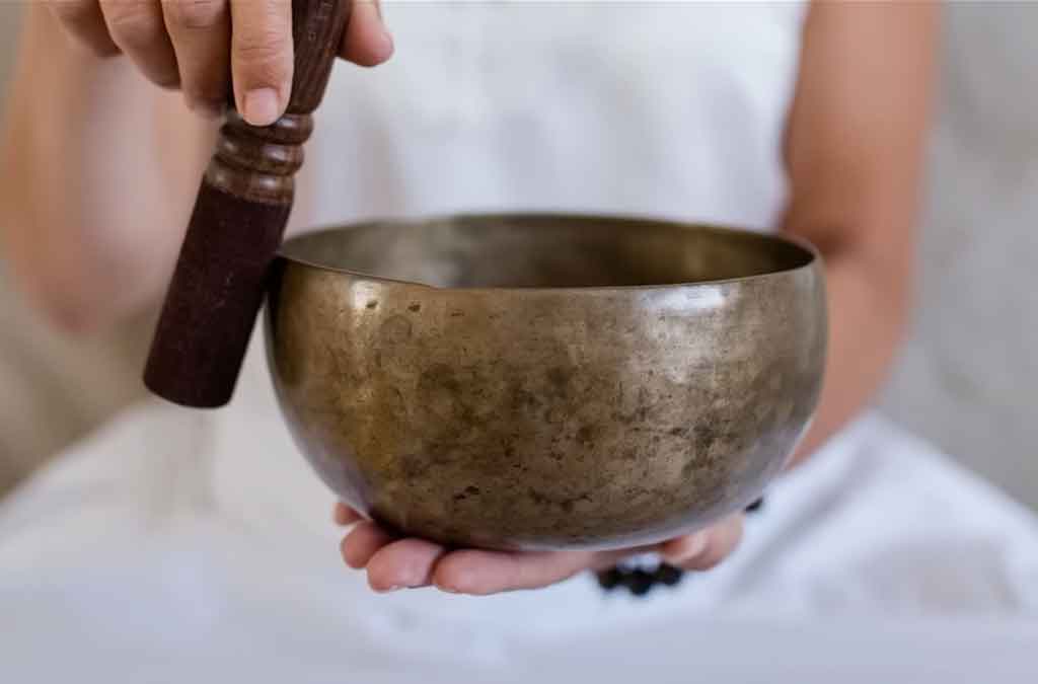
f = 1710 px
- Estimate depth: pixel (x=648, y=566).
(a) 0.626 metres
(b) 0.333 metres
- a
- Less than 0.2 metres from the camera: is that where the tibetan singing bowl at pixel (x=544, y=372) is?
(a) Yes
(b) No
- b
